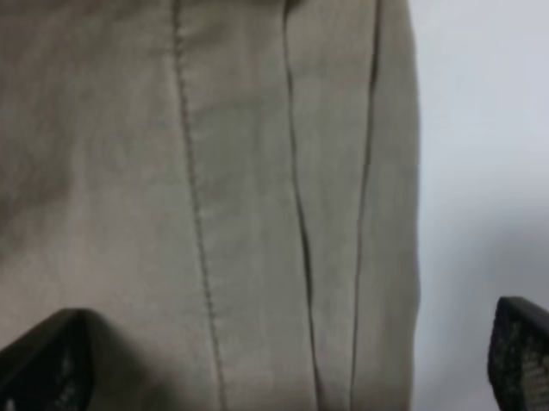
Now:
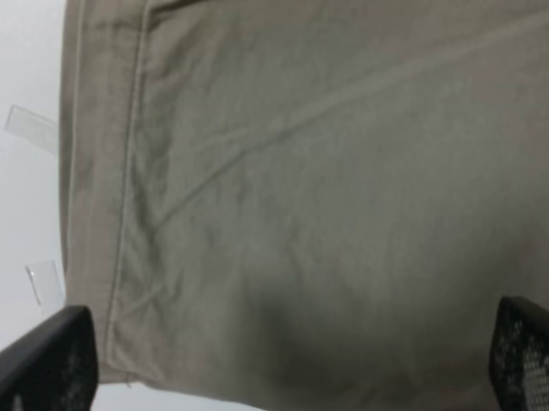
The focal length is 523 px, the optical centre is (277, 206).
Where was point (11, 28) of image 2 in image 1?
out of view
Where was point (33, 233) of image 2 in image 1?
out of view
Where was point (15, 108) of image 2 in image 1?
out of view
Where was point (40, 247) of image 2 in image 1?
out of view
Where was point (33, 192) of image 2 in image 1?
out of view
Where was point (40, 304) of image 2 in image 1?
out of view
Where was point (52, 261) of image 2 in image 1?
out of view
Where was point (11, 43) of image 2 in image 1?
out of view
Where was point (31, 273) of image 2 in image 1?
out of view
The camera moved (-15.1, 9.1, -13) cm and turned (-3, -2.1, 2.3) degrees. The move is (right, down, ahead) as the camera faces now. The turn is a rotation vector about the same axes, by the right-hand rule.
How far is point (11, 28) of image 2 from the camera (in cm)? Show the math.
In image 1: out of view, so can't triangulate
Estimated depth ≈ 23.2 cm
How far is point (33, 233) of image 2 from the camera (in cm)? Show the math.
In image 1: out of view, so can't triangulate
Estimated depth ≈ 25.8 cm
